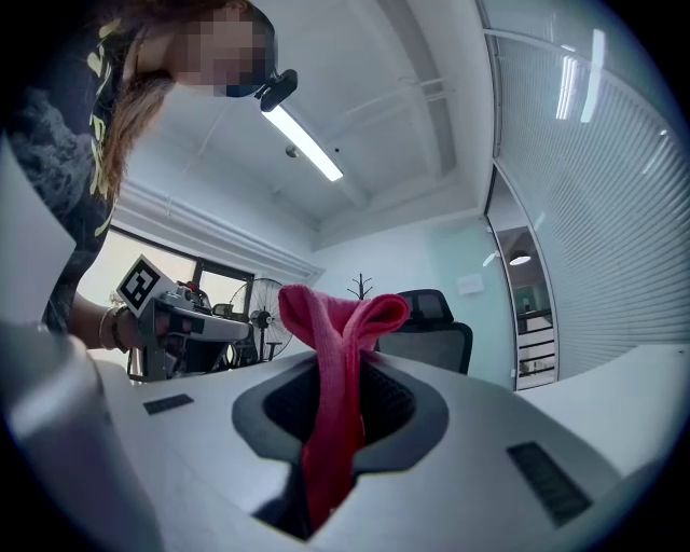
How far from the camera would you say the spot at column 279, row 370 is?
70 millimetres.
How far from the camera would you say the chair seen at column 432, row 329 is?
767 millimetres.
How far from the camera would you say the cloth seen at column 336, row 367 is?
82 millimetres.
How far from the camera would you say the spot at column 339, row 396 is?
77 millimetres.
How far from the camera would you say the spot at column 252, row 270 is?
2503 millimetres.
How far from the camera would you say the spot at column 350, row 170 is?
2511 millimetres.
